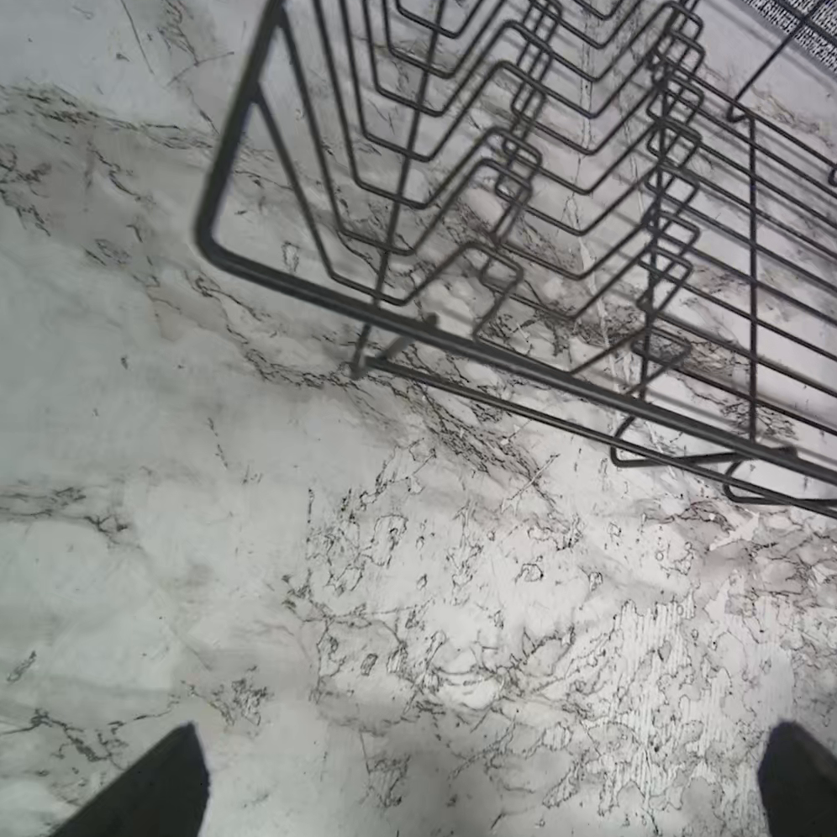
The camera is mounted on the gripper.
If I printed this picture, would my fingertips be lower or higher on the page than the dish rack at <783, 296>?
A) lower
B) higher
A
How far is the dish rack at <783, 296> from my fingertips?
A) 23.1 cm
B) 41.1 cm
B
